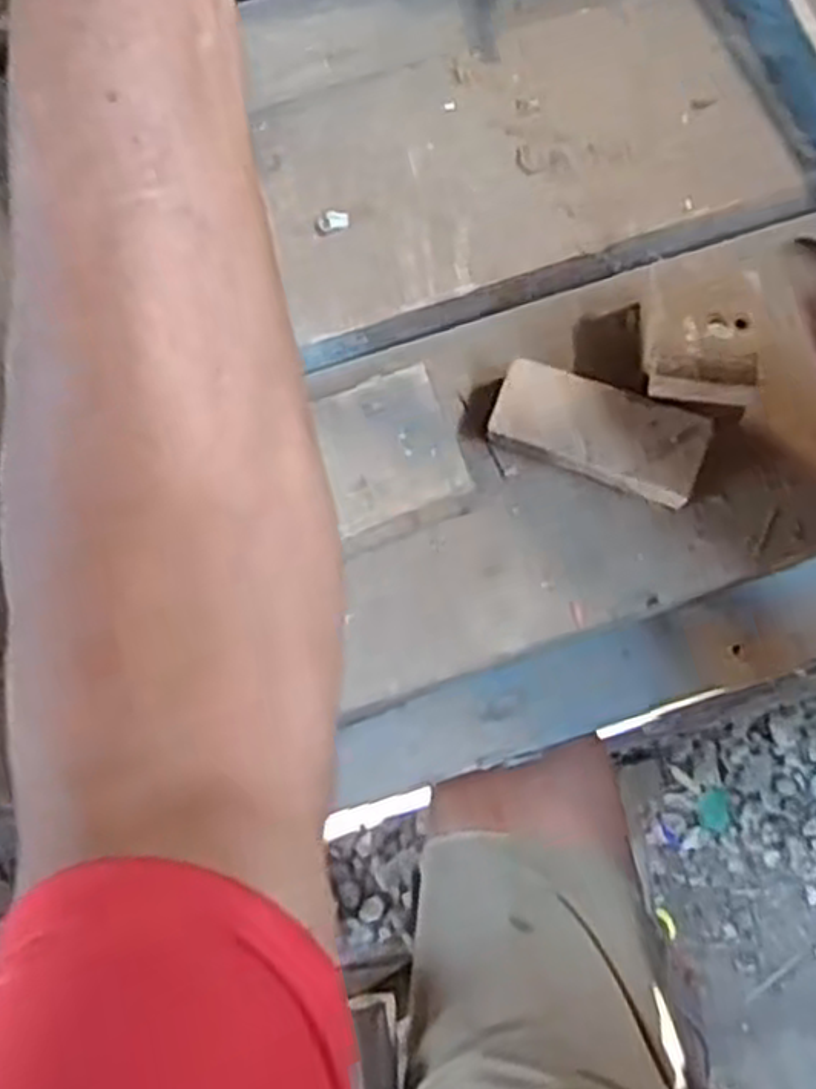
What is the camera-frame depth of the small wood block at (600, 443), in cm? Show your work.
Edges: (495, 399), (702, 468)
Actual span across the view ≈ 9.4 cm
Span in pixels = √((702 - 495)² + (468 - 399)²) = 218 px
Focal length ≈ 1060 px
Distance from the camera = focal length · actual span / span in pixels = 1060 · 9.4 / 218 = 45.7 cm
